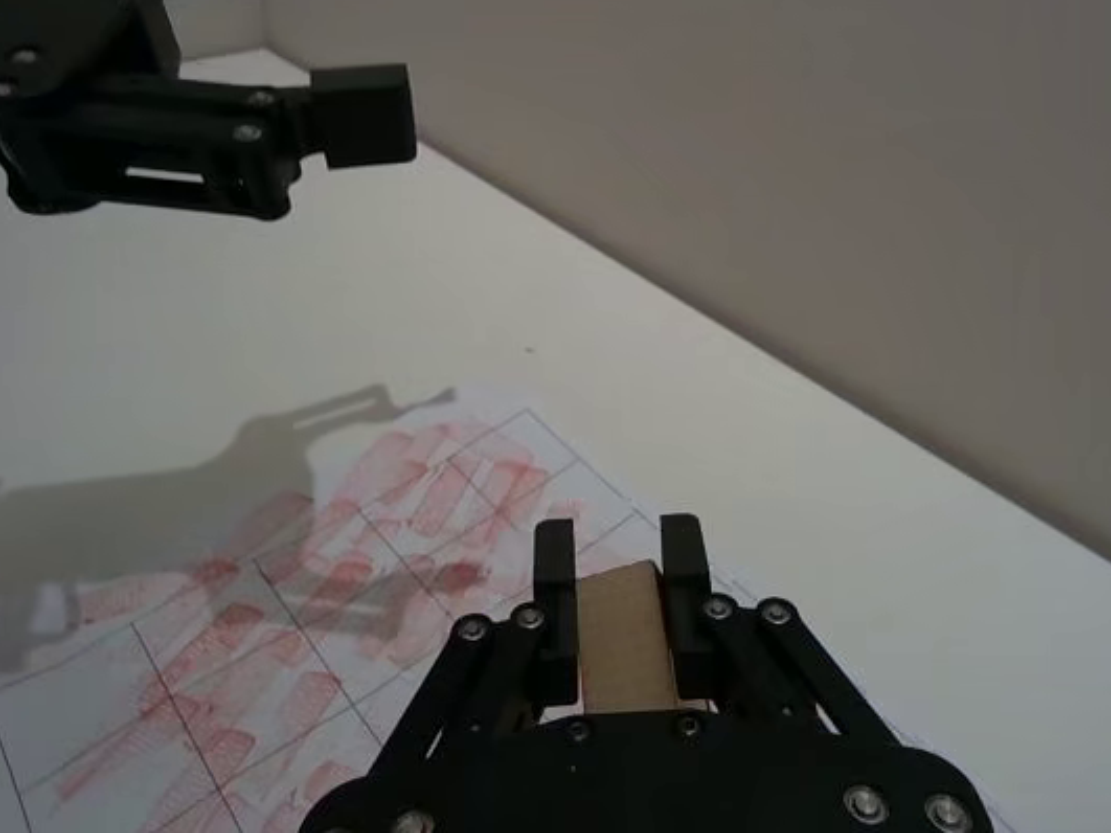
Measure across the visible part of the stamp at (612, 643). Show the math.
True size ~ 1.5 cm
Edges: (581, 649), (663, 634)
Size in the image = sqrt((663 - 581)**2 + (649 - 634)**2) = 83 px
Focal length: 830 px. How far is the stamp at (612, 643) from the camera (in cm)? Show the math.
Depth = focal length * true size / size in the image = 830 * 1.5 / 83 = 15.0 cm
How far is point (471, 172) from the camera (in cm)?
51.9
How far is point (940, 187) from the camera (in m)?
0.302
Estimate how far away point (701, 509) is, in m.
0.310
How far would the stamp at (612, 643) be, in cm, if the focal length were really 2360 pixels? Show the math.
Depth = focal length * true size / size in the image = 2360 * 1.5 / 83 = 42.7 cm
